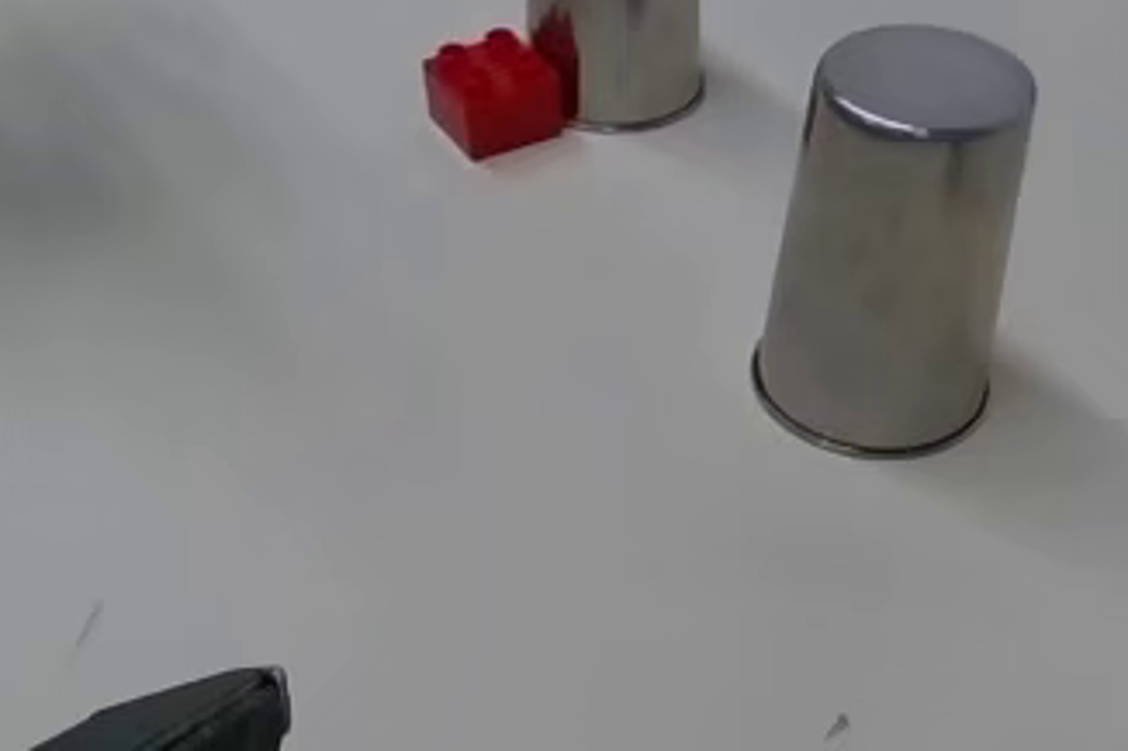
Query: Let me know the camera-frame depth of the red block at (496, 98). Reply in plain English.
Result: The z-distance from the camera to the red block at (496, 98) is 38.6cm.
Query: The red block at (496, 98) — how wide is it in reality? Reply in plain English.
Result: In reality, the red block at (496, 98) is 3.9cm wide.
